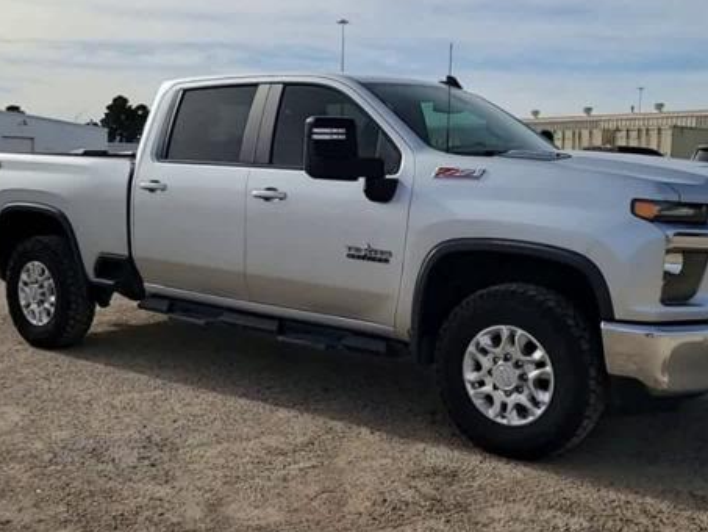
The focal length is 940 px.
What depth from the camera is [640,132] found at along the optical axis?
124 feet

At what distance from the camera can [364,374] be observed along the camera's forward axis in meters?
6.62

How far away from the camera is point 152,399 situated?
5.88 m

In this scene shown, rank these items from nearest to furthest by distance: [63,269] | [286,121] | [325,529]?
1. [325,529]
2. [286,121]
3. [63,269]

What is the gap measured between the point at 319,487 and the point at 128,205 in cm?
287

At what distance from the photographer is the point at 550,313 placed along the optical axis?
15.0ft

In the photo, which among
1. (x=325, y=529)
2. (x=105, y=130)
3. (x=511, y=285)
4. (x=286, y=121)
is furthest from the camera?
(x=105, y=130)

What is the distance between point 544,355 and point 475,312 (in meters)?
0.43

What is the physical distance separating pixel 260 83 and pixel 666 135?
108 feet

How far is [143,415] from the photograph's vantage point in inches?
218

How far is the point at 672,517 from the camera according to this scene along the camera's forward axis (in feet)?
13.6

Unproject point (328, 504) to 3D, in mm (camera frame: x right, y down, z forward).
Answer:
(-112, 1072, 4241)

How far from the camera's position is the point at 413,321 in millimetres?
5100

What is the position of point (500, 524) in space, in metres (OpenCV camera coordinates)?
(0.63, 1.11, 4.02)

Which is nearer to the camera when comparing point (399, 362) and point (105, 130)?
point (399, 362)

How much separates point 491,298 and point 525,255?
11.0 inches

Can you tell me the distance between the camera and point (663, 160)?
5.18 meters

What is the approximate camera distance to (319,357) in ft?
23.3

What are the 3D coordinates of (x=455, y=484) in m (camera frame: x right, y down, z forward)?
(0.49, 1.04, 4.49)

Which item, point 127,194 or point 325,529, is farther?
point 127,194

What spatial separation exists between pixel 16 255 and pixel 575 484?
473 cm

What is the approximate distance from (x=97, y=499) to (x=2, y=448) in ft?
3.15
